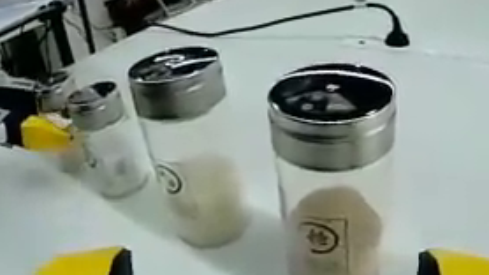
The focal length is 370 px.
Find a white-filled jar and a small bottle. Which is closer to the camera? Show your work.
White-filled jar: pixel (178, 87), depth ≈ 18.3 cm
Small bottle: pixel (115, 171), depth ≈ 27.0 cm
Depths: 18.3 < 27.0
Closer to the camera: white-filled jar
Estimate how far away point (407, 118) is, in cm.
34.3
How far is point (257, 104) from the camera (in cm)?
40.2
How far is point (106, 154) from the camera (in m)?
0.261
